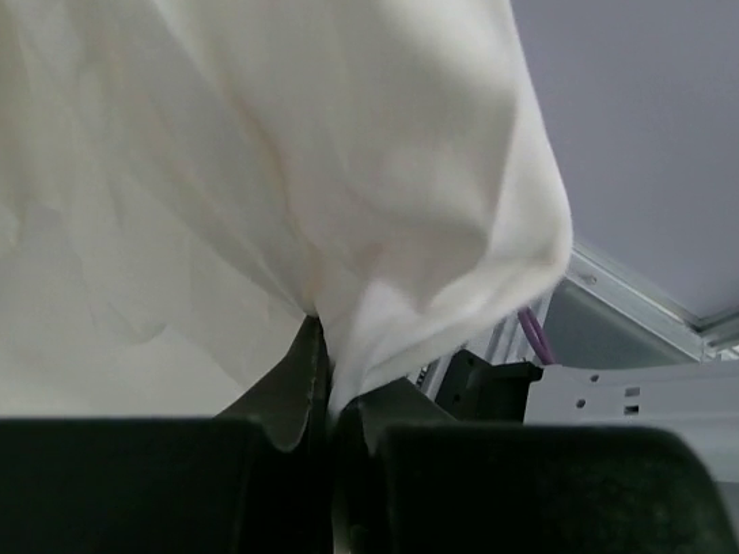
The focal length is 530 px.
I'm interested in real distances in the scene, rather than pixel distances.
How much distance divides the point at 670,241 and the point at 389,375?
58.6 centimetres

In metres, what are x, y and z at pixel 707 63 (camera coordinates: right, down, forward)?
(0.271, -0.172, 0.428)

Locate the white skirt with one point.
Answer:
[319, 136]

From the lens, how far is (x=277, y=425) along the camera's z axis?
7.6 centimetres

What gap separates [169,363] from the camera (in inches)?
16.36

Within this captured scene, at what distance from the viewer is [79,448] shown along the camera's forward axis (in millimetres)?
32

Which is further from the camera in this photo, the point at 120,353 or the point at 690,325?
the point at 690,325

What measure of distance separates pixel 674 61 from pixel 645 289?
291 millimetres

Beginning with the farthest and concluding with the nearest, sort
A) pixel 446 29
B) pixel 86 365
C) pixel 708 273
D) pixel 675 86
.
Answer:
pixel 708 273, pixel 675 86, pixel 86 365, pixel 446 29

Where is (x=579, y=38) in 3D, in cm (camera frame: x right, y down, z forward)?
(18.1, -20.6, 45.5)

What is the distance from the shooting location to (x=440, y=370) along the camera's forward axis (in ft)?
1.613

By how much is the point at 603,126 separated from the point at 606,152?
0.031 m

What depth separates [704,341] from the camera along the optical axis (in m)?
0.645

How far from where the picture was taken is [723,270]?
59.0 cm

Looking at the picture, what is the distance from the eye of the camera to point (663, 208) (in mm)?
558

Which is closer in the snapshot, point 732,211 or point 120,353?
point 120,353

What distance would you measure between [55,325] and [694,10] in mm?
549

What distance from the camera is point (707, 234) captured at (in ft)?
1.835
